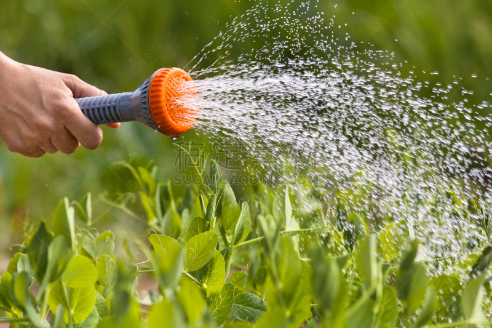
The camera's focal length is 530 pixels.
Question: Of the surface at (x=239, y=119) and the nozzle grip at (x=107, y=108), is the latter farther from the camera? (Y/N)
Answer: N

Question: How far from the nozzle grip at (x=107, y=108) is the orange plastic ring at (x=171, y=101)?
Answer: 7.9 centimetres

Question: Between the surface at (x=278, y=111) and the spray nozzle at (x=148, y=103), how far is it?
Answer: 29.4 centimetres

